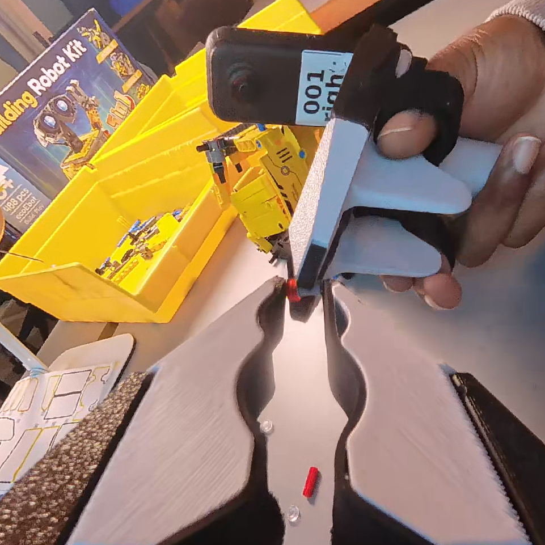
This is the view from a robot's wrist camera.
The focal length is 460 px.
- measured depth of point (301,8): 60.9 centimeters
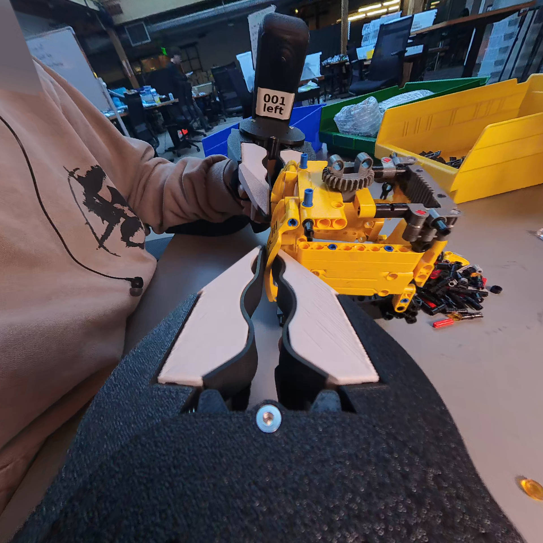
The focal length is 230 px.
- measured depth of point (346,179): 12.0 centimeters
